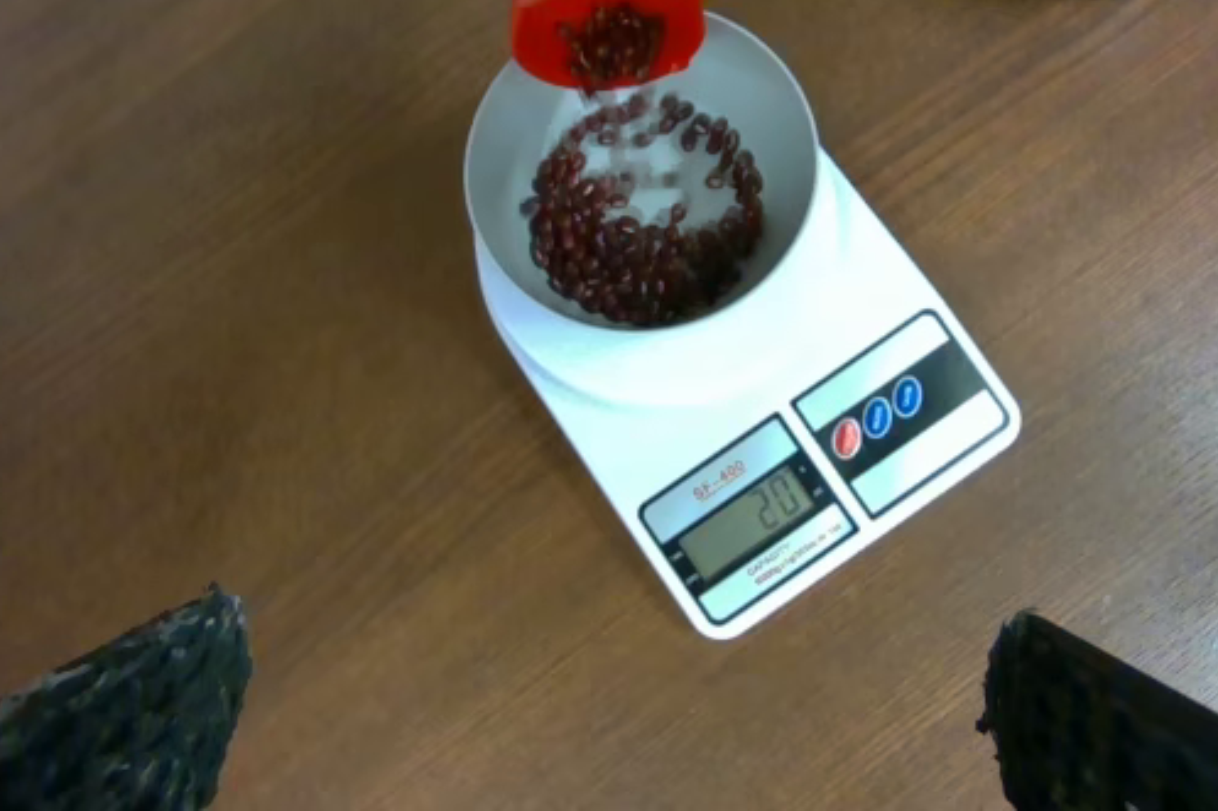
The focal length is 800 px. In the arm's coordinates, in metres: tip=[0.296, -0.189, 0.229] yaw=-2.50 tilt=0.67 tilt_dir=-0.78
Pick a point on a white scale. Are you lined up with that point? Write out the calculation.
White scale: pixel (780, 427)
Spot straight below the gripper: (691, 575)
Error right in the image: about 0.035 m
Error up in the image: about 0.056 m
Image right, in the arm's axes = (cos(yaw), sin(yaw)) = (cos(-2.50), sin(-2.50)) = (-0.801, -0.598)
Image up, in the arm's axes = (-sin(yaw), cos(yaw)) = (0.598, -0.801)
Move = error right * image right + error up * image up = 0.035 * (-0.801, -0.598) + 0.056 * (0.598, -0.801) = (0.005, -0.066) m
New position = tip + move = (0.296, -0.189) + (0.005, -0.066) = (0.301, -0.255) m
Distance to move = sqrt(0.005^2 + (-0.066)^2) = 0.066 m
Lined up (within 0.02 m)? 0.066 >= 0.02, so no
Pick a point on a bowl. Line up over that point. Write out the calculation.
Bowl: pixel (736, 84)
Spot straight below the gripper: (691, 575)
Error right in the image: about 0.018 m
Error up in the image: about 0.176 m
Image right, in the arm's axes = (cos(yaw), sin(yaw)) = (cos(-2.50), sin(-2.50)) = (-0.801, -0.598)
Image up, in the arm's axes = (-sin(yaw), cos(yaw)) = (0.598, -0.801)
Move = error right * image right + error up * image up = 0.018 * (-0.801, -0.598) + 0.176 * (0.598, -0.801) = (0.091, -0.152) m
New position = tip + move = (0.296, -0.189) + (0.091, -0.152) = (0.387, -0.341) m
Distance to move = sqrt(0.091^2 + (-0.152)^2) = 0.177 m
Already lined up (within 0.02 m)? 0.177 >= 0.02, so no
